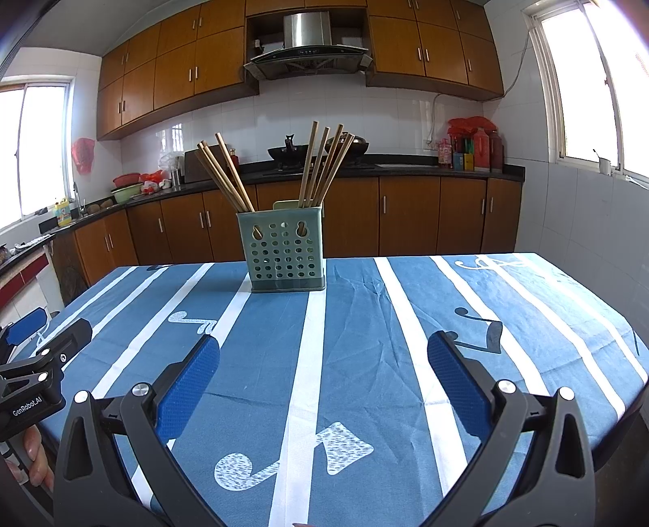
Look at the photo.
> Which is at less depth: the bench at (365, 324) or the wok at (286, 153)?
the bench
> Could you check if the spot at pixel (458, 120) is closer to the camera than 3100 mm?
yes
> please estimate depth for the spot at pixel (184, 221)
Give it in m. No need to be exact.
1.54 m
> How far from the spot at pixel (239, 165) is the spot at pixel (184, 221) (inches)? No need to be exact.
28 in
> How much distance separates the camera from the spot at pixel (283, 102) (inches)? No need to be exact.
68 in
